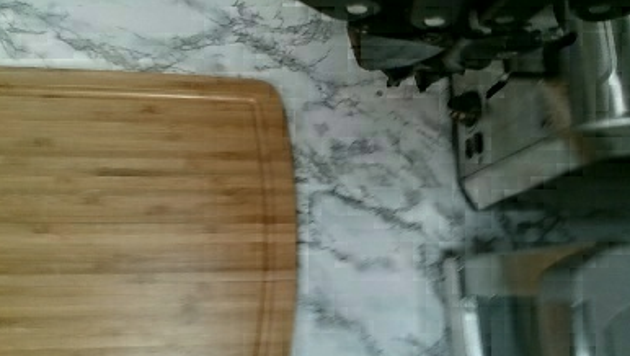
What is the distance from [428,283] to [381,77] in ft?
0.621

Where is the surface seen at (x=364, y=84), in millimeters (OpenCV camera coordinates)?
(46, -86, 461)

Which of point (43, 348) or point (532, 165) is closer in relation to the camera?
point (532, 165)

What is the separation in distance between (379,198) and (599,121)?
0.192m

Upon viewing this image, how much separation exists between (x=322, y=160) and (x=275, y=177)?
0.165 feet

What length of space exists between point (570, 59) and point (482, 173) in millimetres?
115

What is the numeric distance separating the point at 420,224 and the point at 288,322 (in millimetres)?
142

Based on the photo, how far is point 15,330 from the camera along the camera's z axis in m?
0.360

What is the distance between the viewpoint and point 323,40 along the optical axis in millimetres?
464

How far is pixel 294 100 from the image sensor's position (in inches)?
17.58

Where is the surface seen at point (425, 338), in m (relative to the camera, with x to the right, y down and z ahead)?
(0.091, 0.133, 0.419)

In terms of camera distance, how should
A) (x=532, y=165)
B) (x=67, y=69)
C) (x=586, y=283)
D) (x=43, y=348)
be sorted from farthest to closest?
(x=67, y=69) → (x=43, y=348) → (x=532, y=165) → (x=586, y=283)

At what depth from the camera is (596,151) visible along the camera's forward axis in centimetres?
29.6

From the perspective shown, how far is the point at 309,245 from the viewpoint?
1.381 feet

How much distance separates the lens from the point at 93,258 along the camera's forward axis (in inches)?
14.84

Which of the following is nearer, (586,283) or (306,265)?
(586,283)

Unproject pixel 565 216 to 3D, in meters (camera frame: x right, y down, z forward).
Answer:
(0.231, 0.035, 0.463)

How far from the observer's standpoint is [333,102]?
452 millimetres

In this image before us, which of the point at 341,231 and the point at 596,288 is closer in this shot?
the point at 596,288

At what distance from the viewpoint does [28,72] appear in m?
0.400

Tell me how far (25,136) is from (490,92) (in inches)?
14.01

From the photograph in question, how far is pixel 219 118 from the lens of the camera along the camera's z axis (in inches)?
16.28

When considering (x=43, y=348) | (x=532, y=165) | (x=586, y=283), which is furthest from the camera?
(x=43, y=348)
